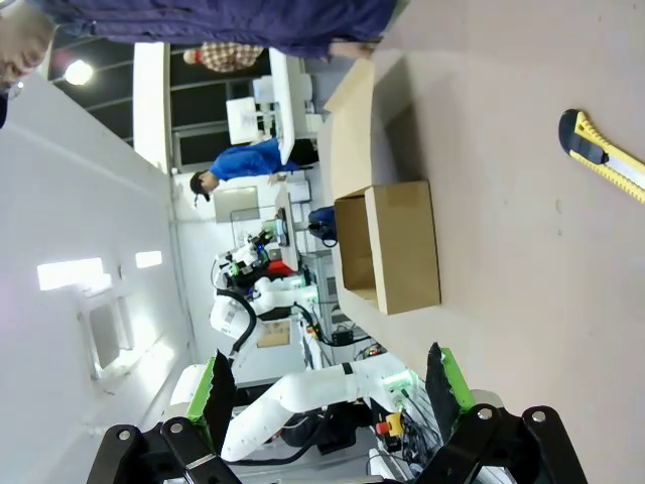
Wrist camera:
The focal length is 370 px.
Q1. Is the distance from the camera to the surface at x=514, y=385 smaller than the distance from the camera to the surface at x=139, y=143?
A1. yes

Q2. Is the distance from the camera to the surface at x=276, y=308 smaller than the distance from the camera to the surface at x=495, y=104?
A2. no

Q3. Is the distance from the camera to the surface at x=185, y=293 smaller than the distance from the camera to the surface at x=464, y=204?
A3. no

Q4. How long would a straight line from the surface at x=495, y=104 to the surface at x=276, y=308 be (cm)? No need to be exact. Tell me briefly.
A4. About 294 cm apart.

Q5. What distance is the surface at x=420, y=190 from the camera at (cm)? No need to be exact. Tell me briefly.
A5. Around 50 cm.

Q6. Determine the distance from the surface at x=420, y=190 to the surface at x=139, y=143. Use cm. No need to be exact. Tell me briefly.
A6. About 622 cm.

